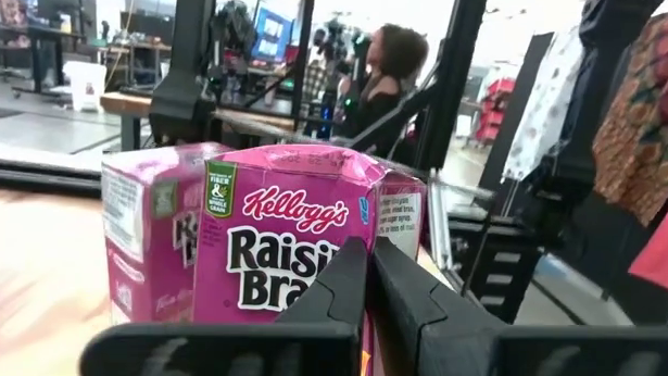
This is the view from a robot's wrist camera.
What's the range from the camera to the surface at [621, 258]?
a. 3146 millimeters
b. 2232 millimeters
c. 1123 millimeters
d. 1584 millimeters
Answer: b
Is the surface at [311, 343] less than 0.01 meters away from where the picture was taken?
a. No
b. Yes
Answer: a
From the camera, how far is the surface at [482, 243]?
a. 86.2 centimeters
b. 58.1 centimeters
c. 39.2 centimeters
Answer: b
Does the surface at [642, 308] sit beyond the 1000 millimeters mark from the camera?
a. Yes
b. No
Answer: a
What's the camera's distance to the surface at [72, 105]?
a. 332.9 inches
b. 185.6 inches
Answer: b
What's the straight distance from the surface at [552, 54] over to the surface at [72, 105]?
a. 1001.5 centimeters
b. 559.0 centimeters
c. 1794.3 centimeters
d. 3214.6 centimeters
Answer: b
